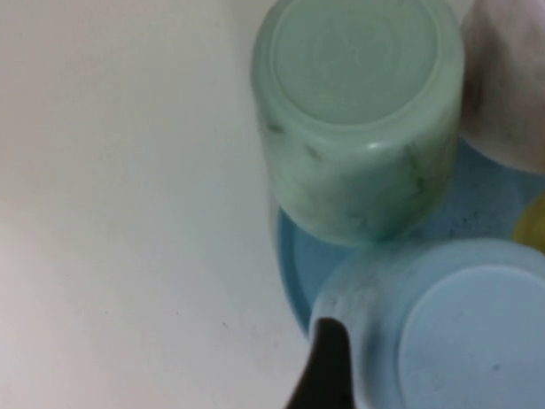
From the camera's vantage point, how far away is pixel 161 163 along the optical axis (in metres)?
0.309

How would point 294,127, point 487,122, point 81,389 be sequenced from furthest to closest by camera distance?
point 81,389 > point 487,122 > point 294,127

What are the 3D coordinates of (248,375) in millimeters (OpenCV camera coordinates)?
(-12, 87, 273)

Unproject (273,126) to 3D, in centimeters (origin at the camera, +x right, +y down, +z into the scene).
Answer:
(0.0, -2.2, 14.8)

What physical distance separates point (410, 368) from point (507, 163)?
104mm

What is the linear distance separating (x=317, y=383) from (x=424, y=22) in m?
0.099

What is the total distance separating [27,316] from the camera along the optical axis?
300 millimetres

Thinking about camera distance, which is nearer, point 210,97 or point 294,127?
point 294,127

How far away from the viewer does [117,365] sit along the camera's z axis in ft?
0.937

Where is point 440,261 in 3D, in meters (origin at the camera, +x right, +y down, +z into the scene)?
(0.040, 0.014, 0.129)

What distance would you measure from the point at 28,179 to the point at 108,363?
0.391 feet

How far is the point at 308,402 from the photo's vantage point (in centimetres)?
8.0

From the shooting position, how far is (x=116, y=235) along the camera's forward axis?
11.93 inches

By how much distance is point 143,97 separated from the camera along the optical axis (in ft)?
1.055

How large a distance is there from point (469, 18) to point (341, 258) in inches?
5.30

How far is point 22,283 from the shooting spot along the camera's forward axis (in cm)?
30.5

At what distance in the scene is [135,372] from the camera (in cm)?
28.3

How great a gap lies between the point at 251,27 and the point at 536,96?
0.200m

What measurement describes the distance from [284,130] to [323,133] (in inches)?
0.44

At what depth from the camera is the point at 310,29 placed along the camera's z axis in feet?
0.478

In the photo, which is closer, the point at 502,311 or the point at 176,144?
the point at 502,311

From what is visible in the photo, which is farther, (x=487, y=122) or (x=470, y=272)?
(x=487, y=122)

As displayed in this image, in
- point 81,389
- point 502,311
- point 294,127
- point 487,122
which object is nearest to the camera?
point 502,311
